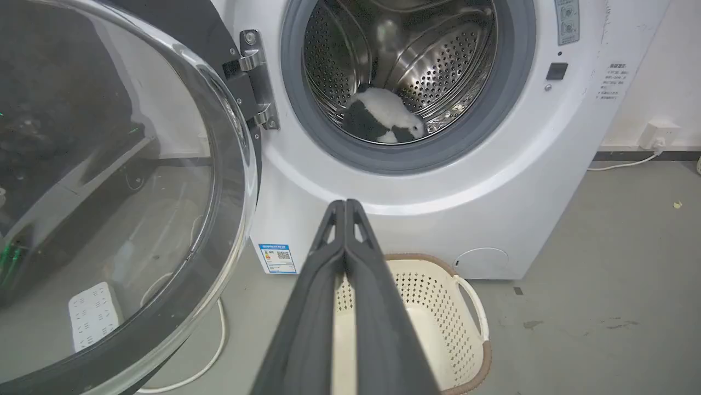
Find the distance between point (x=391, y=49) and point (x=534, y=152). In cm, please. Digits only. 44.8
What's the depth to point (x=298, y=30)? In cm, please. Digits only. 34.2
Please report the distance between the lens and point (x=284, y=71). In cm, please. Digits only. 37.6
